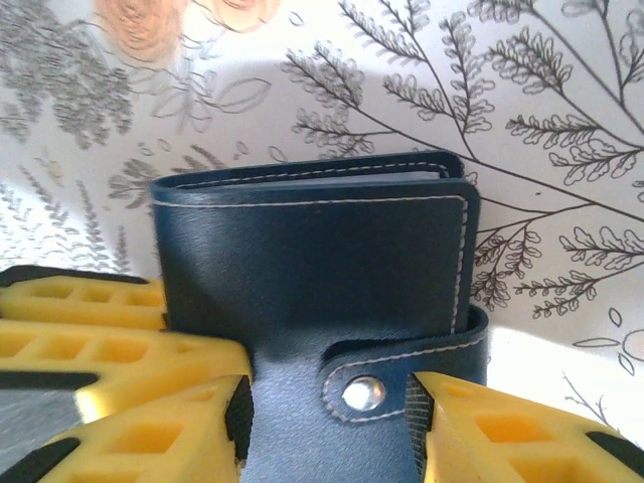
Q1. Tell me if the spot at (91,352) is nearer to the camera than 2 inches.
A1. No.

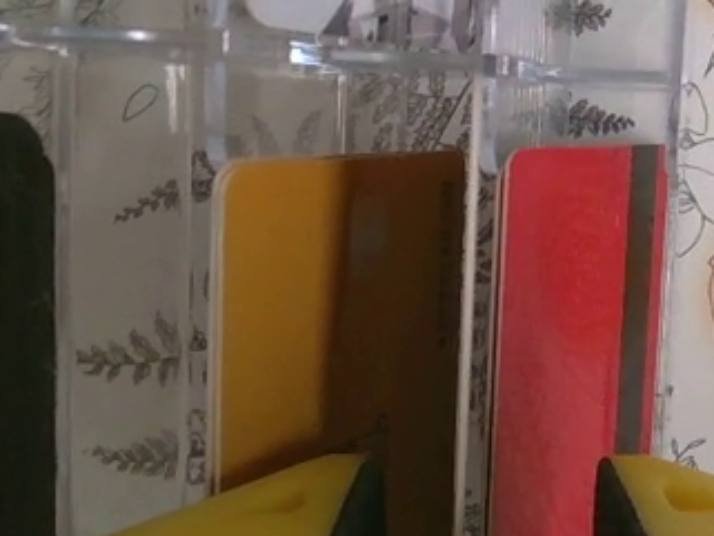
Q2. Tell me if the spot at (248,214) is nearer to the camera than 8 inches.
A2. Yes.

